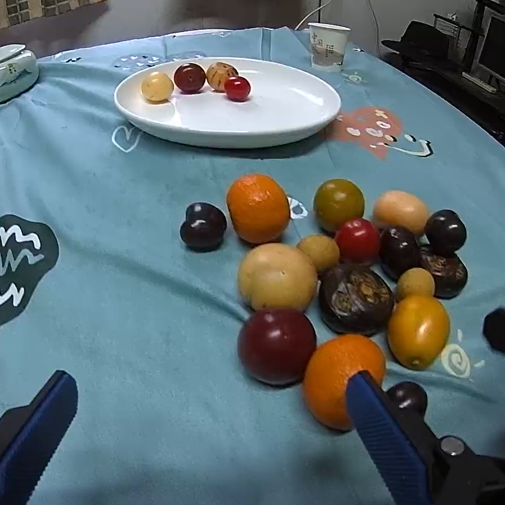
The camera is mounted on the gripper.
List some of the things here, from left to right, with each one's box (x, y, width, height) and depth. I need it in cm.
1. white oval plate: [114, 57, 227, 92], 37.8 cm
2. pale yellow round fruit: [141, 71, 34, 32], 35.9 cm
3. red cherry tomato: [224, 76, 27, 25], 36.6 cm
4. pale yellow round fruit: [238, 243, 80, 68], 18.1 cm
5. pale yellow round fruit: [297, 234, 43, 40], 20.6 cm
6. white paper cup: [308, 23, 43, 48], 44.6 cm
7. dark brown dried mushroom: [319, 262, 75, 73], 17.8 cm
8. red cherry tomato: [335, 218, 45, 45], 20.6 cm
9. pale yellow round fruit: [373, 190, 57, 46], 21.6 cm
10. yellow tomato: [387, 294, 63, 76], 15.7 cm
11. pale yellow round fruit: [396, 267, 39, 34], 18.5 cm
12. dark brown dried mushroom: [420, 246, 48, 52], 19.2 cm

